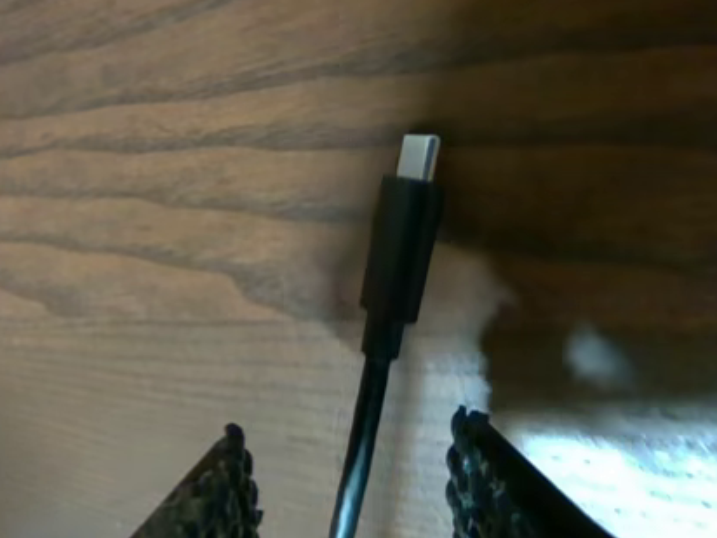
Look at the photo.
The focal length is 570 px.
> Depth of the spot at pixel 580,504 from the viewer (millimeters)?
The spot at pixel 580,504 sits about 103 millimeters away.
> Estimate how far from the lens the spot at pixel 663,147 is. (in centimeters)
The camera is 7.7 centimeters from the spot at pixel 663,147.
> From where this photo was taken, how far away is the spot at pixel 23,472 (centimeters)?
Depth: 22.0 centimeters.
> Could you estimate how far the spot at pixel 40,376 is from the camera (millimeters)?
Roughly 183 millimeters from the viewpoint.
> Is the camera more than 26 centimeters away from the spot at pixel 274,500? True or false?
False
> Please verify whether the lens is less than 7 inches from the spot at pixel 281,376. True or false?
True
